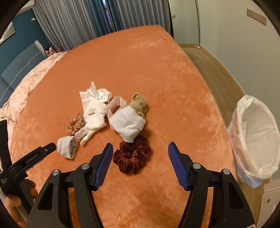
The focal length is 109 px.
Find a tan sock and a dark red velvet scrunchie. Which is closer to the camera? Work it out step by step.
Tan sock: pixel (139, 103), depth ≈ 26.1 cm
Dark red velvet scrunchie: pixel (131, 156), depth ≈ 22.3 cm
Comparison: 22.3 < 26.1
Closer to the camera: dark red velvet scrunchie
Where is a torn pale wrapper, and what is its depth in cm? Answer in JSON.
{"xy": [115, 103], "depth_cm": 29.2}
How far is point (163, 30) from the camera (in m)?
0.769
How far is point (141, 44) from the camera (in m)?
0.574
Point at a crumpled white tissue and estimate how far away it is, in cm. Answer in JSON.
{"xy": [93, 108], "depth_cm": 30.4}
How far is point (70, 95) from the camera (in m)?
0.422
